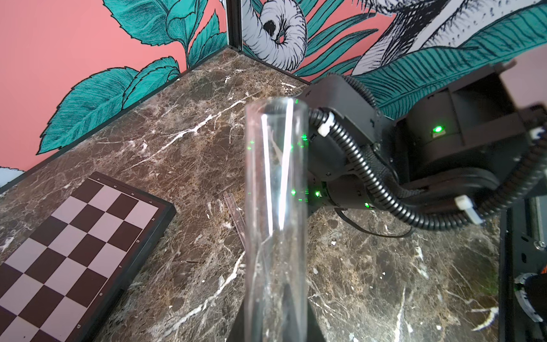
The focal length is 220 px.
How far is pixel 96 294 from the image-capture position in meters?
0.25

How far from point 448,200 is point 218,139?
378mm

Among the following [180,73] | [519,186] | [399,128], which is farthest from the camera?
[180,73]

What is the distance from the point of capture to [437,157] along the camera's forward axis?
14.3 cm

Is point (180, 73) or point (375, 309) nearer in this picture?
point (375, 309)

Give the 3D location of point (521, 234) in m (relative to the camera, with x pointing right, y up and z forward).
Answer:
(0.415, -0.100, 0.368)

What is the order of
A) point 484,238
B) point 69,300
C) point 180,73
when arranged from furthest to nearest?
point 180,73, point 484,238, point 69,300

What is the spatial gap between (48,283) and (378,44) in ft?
2.25

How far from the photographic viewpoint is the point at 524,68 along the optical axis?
13.3 cm

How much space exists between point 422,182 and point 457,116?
4.6 cm

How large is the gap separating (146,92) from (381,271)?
1.974 feet

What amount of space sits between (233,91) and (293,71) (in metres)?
0.24

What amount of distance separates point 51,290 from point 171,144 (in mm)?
257

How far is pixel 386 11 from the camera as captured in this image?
1.485 ft

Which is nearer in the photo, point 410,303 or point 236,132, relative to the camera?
point 410,303

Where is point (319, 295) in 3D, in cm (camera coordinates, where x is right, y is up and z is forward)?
(6.2, -16.1, 29.6)

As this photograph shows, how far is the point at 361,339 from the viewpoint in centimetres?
27.3

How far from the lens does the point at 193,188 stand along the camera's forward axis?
0.37 metres

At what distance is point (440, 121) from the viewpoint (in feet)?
0.51

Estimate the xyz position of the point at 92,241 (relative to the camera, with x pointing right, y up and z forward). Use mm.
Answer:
(-241, -88, 281)

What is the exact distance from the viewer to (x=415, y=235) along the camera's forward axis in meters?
0.36

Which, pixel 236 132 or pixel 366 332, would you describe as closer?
pixel 366 332

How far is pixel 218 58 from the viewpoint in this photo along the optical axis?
597mm
